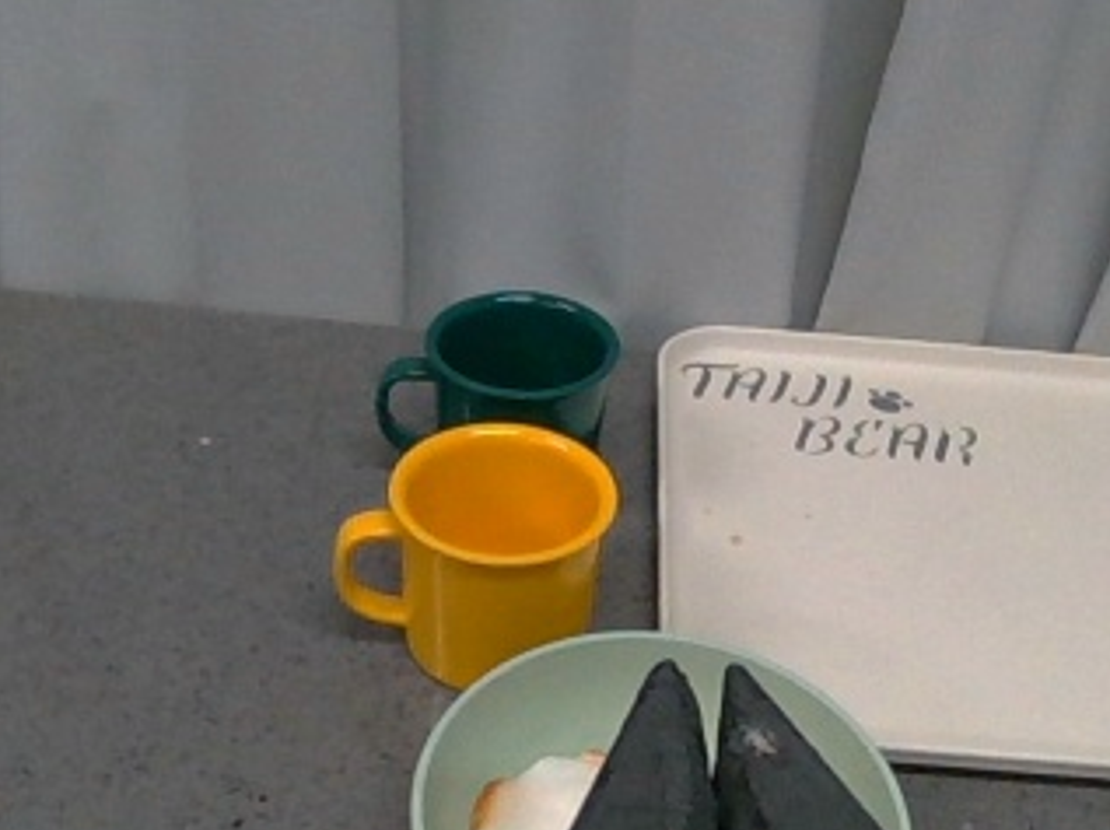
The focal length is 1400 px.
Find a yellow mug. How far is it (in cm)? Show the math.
Position in the image: (502, 509)
Endpoints: (408, 642), (579, 442)
Span in pixels = √((579 - 408)² + (642 - 442)²) = 263 px
True span ≈ 9.2 cm
Distance = focal length · true span / span in pixels = 1400 · 9.2 / 263 = 49.0 cm
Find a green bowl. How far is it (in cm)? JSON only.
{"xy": [565, 698], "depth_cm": 43.2}
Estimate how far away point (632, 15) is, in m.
0.609
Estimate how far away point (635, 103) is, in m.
0.629
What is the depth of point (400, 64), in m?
0.633
